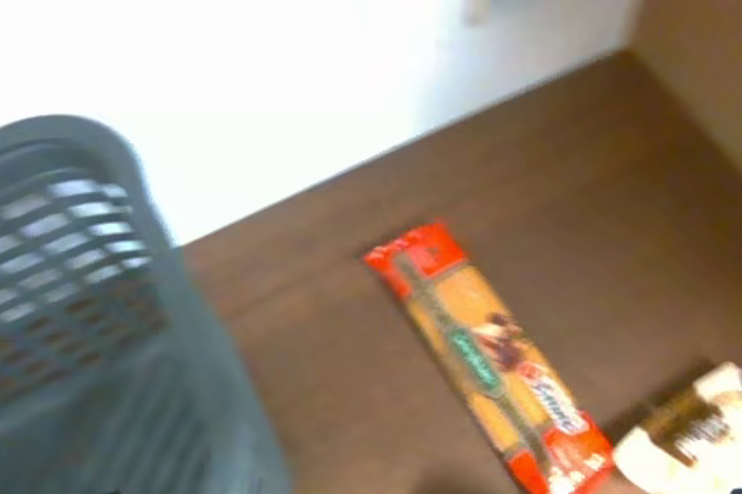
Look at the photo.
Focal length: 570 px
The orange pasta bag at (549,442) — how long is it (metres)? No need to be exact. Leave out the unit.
0.30

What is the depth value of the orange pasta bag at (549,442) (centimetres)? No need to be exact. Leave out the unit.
50

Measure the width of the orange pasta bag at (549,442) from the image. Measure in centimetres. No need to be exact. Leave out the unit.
8

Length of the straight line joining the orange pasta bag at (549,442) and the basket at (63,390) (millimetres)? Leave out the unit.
462

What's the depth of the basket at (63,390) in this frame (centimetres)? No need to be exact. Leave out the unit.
54

